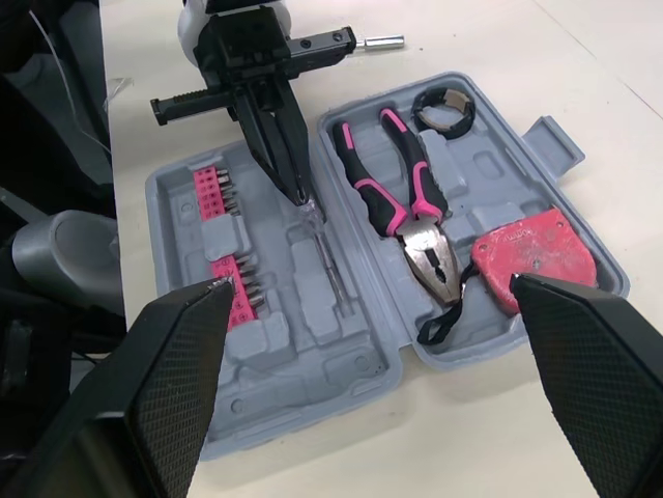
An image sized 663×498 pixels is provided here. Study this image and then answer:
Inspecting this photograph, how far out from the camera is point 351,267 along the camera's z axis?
23.7 centimetres

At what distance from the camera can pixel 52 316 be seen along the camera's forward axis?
0.337m

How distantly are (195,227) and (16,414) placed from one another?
0.591ft

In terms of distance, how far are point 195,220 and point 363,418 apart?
17.1cm

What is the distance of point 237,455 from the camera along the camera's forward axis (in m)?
0.206

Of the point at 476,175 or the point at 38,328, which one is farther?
the point at 38,328

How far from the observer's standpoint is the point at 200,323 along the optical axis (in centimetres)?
7.9

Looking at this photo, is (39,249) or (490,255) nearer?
(490,255)

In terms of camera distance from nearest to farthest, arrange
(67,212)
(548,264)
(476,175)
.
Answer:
(548,264), (476,175), (67,212)

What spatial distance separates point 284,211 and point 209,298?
0.194 metres

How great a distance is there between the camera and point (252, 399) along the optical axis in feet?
0.709

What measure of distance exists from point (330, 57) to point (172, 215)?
0.501 feet

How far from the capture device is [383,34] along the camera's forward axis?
0.370 meters

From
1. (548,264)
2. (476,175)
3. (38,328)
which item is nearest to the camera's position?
(548,264)

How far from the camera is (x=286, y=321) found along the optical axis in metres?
0.230

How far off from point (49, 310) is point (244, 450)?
0.236 meters

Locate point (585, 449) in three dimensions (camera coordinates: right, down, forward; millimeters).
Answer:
(46, 36, 74)

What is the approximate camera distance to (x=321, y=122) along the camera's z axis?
29.4 centimetres

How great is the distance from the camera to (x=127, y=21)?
0.433m

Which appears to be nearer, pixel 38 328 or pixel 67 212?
pixel 38 328

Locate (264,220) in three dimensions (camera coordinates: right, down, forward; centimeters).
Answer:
(-4.6, -2.1, 27.4)

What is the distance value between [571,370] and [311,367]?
0.523 feet

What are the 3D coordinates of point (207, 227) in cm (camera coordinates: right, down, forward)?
(-8.0, -1.6, 26.0)
